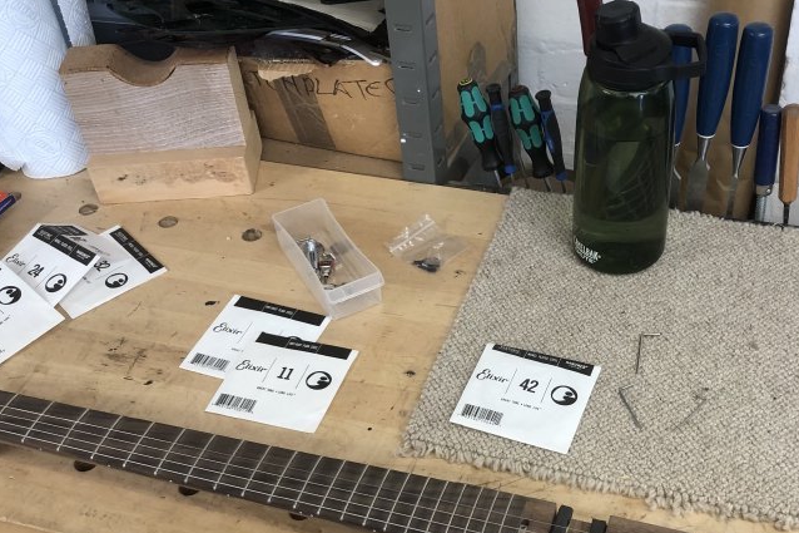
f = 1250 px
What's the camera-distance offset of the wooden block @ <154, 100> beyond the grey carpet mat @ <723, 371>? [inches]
6.0
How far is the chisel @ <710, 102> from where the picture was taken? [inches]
43.9
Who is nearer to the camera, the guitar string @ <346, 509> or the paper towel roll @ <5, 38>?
guitar string
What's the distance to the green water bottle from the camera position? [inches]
41.0
